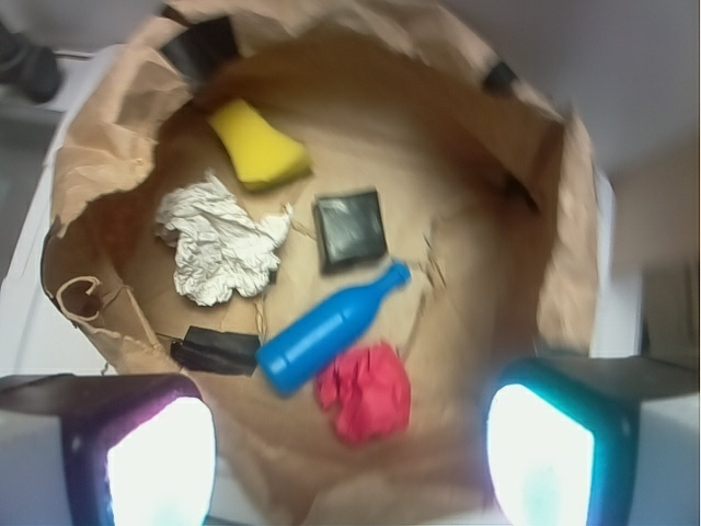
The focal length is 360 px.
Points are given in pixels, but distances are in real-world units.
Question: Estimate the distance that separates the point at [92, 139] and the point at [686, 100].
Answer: They're about 0.315 m apart.

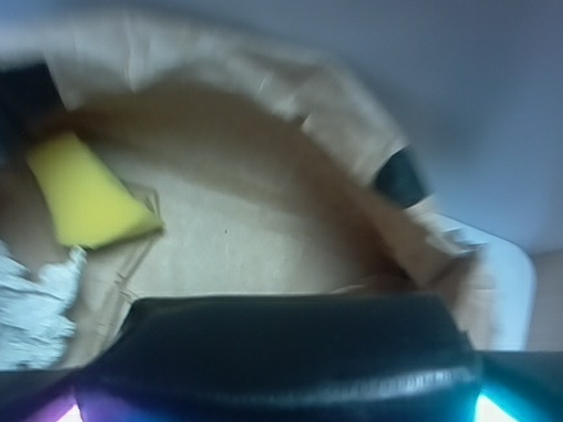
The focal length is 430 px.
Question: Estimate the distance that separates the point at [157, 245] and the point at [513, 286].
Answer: They're about 0.224 m apart.

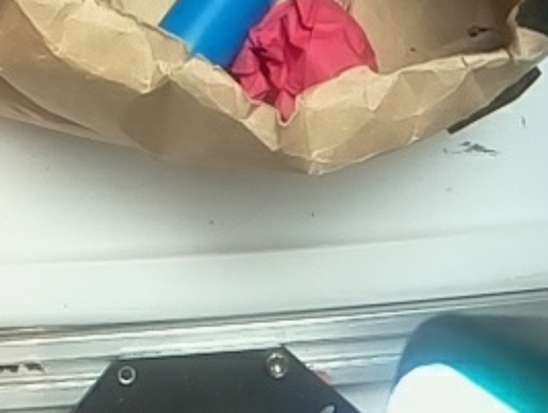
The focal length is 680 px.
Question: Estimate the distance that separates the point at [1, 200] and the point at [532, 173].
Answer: They're about 0.229 m apart.

